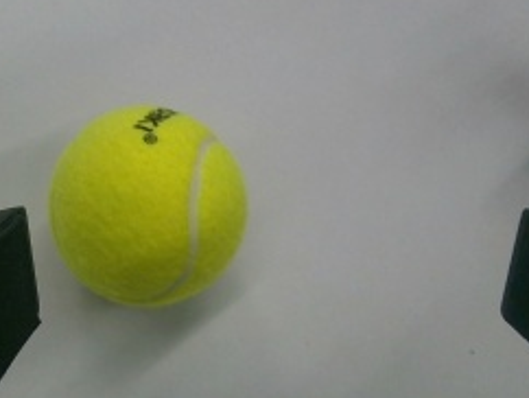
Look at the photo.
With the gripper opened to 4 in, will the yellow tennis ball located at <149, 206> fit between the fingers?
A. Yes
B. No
A.
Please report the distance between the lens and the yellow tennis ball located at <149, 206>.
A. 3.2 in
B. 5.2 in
B.
